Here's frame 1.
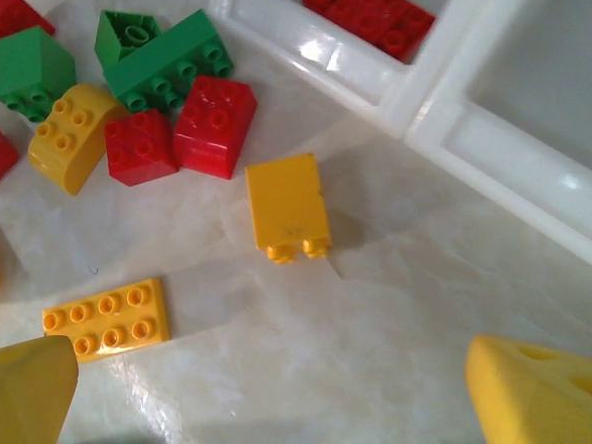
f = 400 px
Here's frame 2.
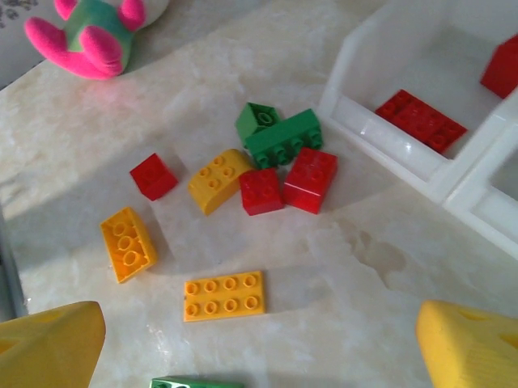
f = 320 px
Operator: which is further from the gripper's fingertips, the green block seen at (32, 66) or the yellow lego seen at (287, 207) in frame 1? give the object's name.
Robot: The green block
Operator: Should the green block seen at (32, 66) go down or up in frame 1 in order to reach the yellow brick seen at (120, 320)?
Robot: Down
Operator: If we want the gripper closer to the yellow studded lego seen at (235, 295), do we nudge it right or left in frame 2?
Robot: Left
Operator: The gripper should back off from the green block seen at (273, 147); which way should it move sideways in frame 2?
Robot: Left
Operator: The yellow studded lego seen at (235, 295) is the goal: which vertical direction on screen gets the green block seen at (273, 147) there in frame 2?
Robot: Down
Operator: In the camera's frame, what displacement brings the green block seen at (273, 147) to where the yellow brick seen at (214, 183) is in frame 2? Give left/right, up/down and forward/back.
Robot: Left by 5.1 cm, then down by 3.0 cm, then forward by 1.1 cm
